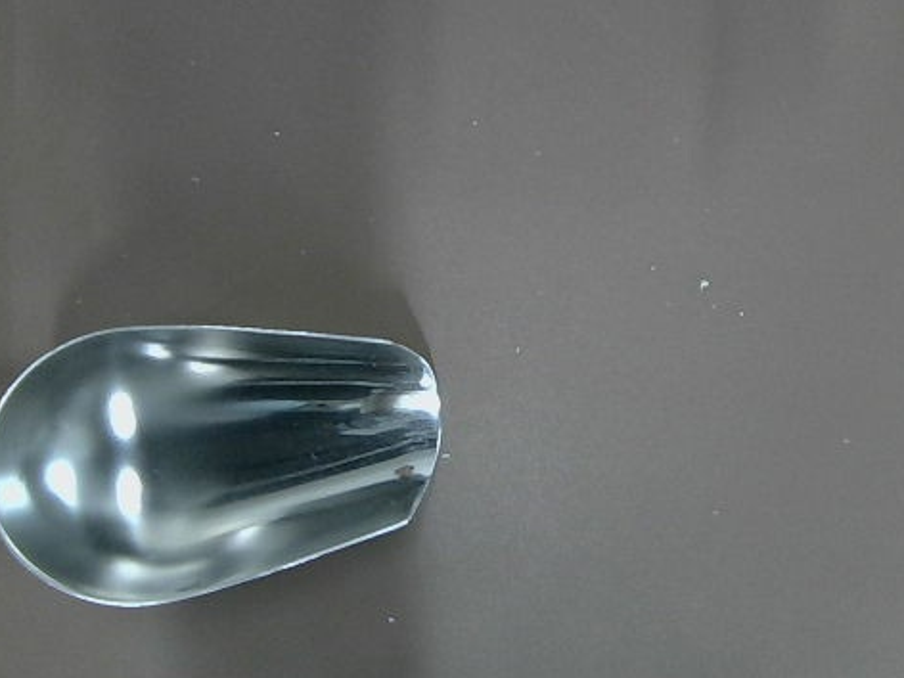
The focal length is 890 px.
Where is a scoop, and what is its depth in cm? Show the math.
Position in the image: (167, 464)
Endpoints: (162, 328), (162, 602)
Apparent span = 602 - 328 = 274 px
Physical span ~ 9.6 cm
Distance from the camera = focal length * physical span / apparent span = 890 * 9.6 / 274 = 31.2 cm
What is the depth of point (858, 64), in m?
0.302
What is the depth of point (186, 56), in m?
0.307
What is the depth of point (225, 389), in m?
0.315
